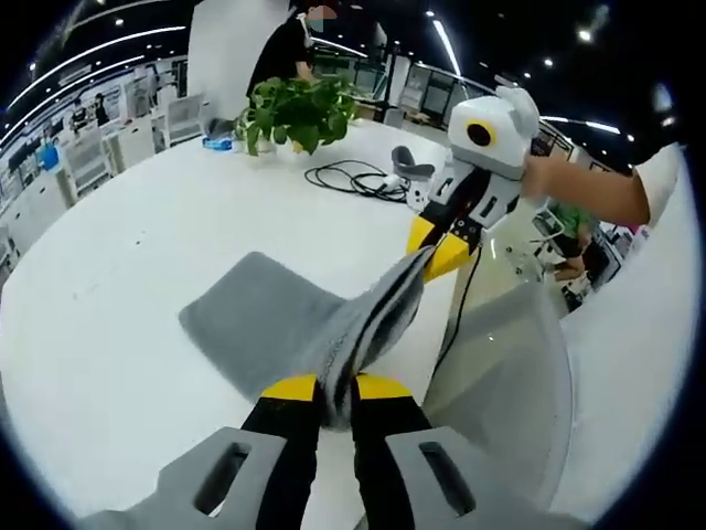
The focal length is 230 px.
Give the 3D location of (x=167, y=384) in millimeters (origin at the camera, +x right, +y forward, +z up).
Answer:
(-231, 208, -149)

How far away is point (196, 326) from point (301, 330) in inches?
6.09

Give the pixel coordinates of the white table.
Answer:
(121, 276)

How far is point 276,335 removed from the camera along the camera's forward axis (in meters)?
0.300

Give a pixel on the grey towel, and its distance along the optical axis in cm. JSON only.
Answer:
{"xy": [276, 315], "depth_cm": 32.0}

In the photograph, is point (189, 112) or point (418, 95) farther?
point (418, 95)

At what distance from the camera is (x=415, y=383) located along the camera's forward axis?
0.283 m

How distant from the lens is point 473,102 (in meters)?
0.144

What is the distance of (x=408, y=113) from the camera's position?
17.072 feet

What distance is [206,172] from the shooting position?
0.584 metres

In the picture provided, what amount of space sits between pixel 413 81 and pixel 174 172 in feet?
22.119

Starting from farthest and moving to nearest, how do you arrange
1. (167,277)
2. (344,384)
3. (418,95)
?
(418,95) → (167,277) → (344,384)

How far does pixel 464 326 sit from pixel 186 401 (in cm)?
41.7

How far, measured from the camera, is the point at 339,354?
0.106 meters

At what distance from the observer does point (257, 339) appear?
28.9cm

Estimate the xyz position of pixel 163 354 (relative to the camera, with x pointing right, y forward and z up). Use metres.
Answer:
(-0.250, 0.234, -0.118)

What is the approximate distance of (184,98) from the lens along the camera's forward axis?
1.559 metres

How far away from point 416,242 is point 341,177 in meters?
0.538

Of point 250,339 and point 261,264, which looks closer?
point 250,339
